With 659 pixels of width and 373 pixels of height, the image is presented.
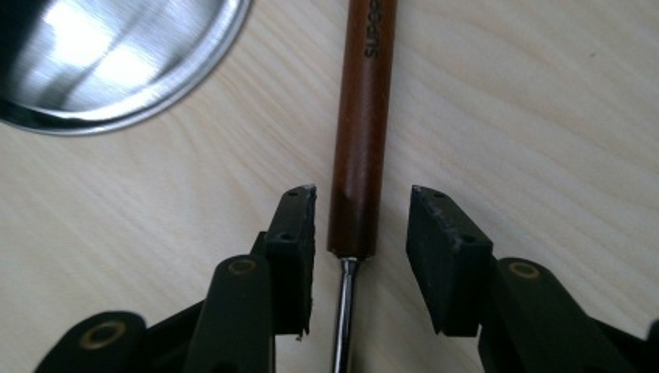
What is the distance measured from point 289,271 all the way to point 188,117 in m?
0.094

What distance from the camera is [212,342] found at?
5.1cm

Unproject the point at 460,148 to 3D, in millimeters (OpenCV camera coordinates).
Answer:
(51, -15, 132)

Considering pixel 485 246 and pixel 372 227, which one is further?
pixel 372 227

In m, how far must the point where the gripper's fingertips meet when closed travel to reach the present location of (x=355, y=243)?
0.013

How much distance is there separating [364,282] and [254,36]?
0.357ft

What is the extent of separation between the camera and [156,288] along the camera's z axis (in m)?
0.132

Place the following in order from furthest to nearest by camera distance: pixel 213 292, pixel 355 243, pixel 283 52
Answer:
pixel 283 52, pixel 355 243, pixel 213 292

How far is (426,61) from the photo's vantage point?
135 mm

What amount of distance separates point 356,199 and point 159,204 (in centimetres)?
8.0

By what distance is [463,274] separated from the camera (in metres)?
0.069

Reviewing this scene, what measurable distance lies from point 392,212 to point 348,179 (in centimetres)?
2.5

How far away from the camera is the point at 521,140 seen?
131mm

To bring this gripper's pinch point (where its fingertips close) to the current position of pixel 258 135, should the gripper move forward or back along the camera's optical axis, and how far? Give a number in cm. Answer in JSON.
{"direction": "forward", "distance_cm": 2.4}

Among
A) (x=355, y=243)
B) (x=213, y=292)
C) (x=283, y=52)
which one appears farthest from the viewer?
(x=283, y=52)

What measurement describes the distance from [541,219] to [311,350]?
100mm

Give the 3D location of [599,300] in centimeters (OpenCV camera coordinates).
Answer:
(10.0, 4.2, 12.4)

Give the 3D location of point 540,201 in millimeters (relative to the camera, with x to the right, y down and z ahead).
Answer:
(81, 6, 128)

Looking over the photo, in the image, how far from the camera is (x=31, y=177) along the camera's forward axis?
139 millimetres

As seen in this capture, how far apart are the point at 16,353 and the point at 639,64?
269 mm

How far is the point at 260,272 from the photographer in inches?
2.66

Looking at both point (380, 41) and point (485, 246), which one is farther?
point (380, 41)

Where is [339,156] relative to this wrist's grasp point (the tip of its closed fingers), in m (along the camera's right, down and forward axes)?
(-0.005, -0.017, 0.009)

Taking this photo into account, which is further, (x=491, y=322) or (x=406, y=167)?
(x=406, y=167)

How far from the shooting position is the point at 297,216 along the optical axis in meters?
0.081

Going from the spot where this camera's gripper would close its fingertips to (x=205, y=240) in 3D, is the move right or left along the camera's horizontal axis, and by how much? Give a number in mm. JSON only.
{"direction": "left", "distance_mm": 57}

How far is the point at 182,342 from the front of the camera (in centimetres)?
6.4
